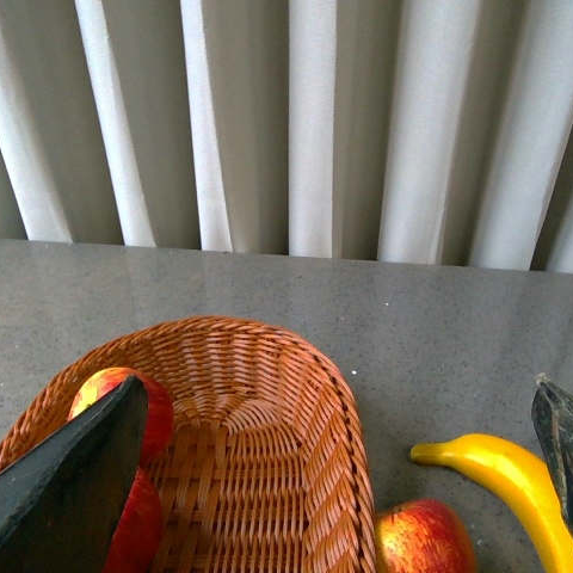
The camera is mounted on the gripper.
- As seen in the frame, on which horizontal side of the banana at (x=512, y=488) are the fingertips?
= left
- What's the horizontal direction, as seen in this image, that the apple at (x=423, y=540) should be moved to line up with the gripper?
= left
- Which vertical direction in the image should the gripper move in to line up with the apple at (x=423, y=540)?
= down
- Would the fingertips stop short of the apple at (x=423, y=540) with the gripper advancing 0.05 metres? Write 1 for yes and 0 for no.
= 1
